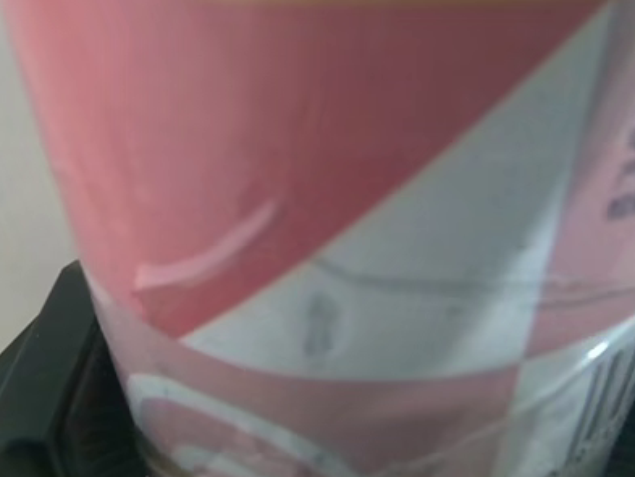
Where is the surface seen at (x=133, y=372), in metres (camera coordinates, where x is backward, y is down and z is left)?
(-0.061, 0.013, 0.018)

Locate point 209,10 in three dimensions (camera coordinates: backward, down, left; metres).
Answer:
(-0.044, -0.016, 0.008)

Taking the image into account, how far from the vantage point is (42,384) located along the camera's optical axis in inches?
2.36

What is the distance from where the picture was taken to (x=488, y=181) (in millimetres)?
50

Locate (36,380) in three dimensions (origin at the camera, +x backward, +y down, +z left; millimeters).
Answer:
(-60, 14, 27)

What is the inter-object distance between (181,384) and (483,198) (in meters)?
0.031

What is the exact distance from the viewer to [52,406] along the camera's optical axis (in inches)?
2.28

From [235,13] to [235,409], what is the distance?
3.3 cm

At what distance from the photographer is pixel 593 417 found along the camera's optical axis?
61 millimetres

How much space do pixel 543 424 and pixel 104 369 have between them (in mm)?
42

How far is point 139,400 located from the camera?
0.204 feet

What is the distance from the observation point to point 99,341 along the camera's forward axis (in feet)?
0.210

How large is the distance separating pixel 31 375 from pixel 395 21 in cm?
4.7

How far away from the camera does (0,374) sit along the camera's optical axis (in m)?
0.062

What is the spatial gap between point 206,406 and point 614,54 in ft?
0.146

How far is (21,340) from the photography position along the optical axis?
6.4 centimetres

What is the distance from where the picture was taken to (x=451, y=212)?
0.167ft

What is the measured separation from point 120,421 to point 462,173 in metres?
0.044
